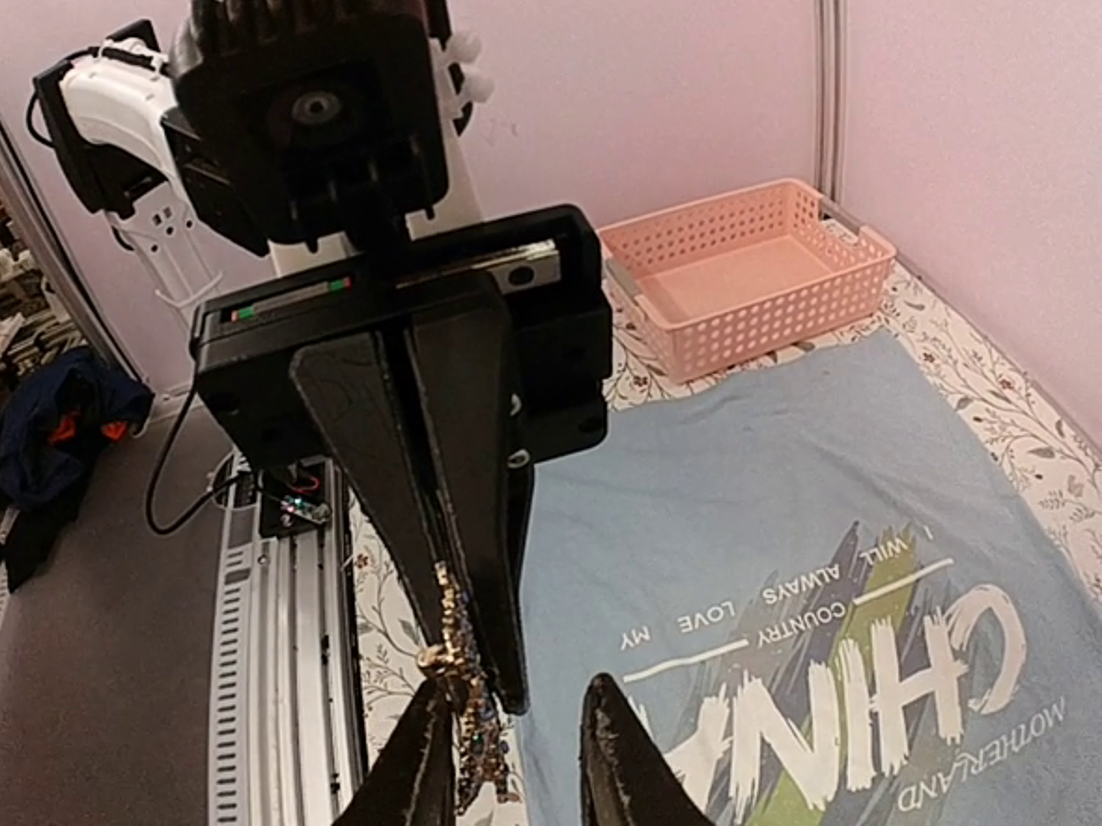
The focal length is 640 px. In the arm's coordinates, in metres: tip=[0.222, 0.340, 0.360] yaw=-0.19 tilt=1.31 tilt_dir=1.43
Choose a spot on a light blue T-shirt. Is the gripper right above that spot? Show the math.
Light blue T-shirt: at (837, 619)
Spot straight below the gripper: (528, 720)
Error right in the image: about 0.177 m
Error up in the image: about 0.153 m
Image right, in the arm's axes = (cos(yaw), sin(yaw)) = (cos(-0.19), sin(-0.19)) = (0.982, -0.189)
Image up, in the arm's axes = (-sin(yaw), cos(yaw)) = (0.189, 0.982)
Move = error right * image right + error up * image up = 0.177 * (0.982, -0.189) + 0.153 * (0.189, 0.982) = (0.203, 0.117) m
New position = tip + move = (0.222, 0.340) + (0.203, 0.117) = (0.425, 0.457) m
Distance to move = sqrt(0.203^2 + 0.117^2) = 0.234 m
Lined up (within 0.02 m)? 0.234 >= 0.02, so no
